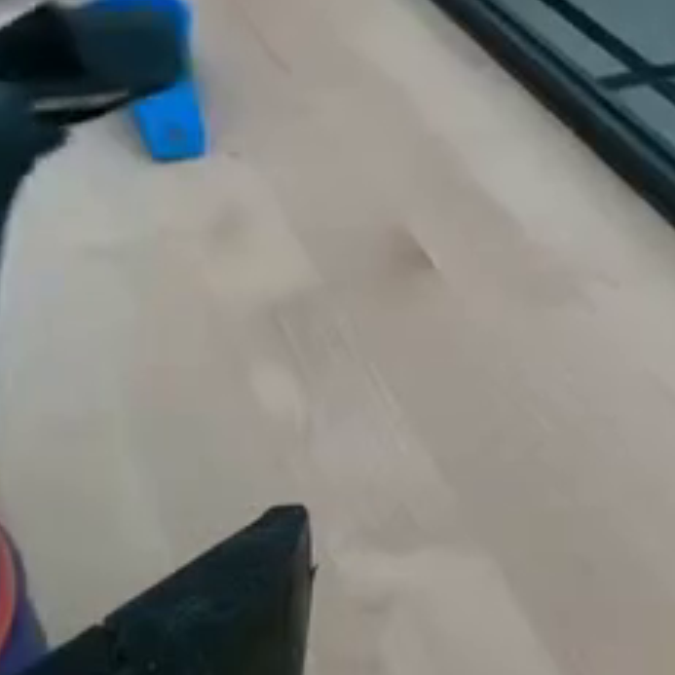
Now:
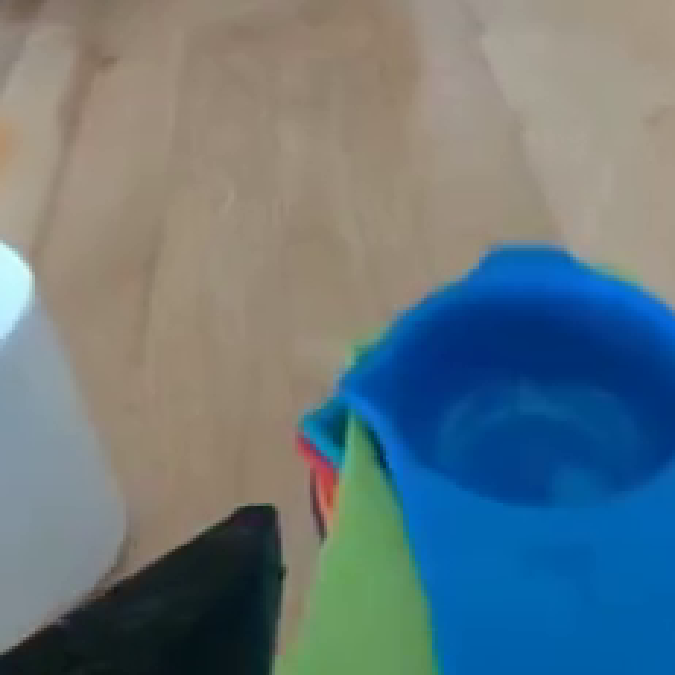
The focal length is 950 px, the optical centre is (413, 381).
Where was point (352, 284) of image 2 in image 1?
out of view
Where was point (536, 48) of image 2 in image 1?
hidden
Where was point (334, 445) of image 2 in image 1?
out of view
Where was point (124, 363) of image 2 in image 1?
out of view
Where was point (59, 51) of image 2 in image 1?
out of view
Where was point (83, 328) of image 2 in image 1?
out of view
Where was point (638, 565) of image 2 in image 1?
out of view
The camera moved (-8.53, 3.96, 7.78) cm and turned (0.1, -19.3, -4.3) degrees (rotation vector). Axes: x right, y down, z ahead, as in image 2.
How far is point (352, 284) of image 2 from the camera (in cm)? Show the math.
Match in image 1: out of view, so can't triangulate
Depth by eye ≈ 31.6 cm
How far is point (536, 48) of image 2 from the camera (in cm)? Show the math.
Match in image 1: hidden, so can't triangulate
Depth by eye ≈ 42.1 cm
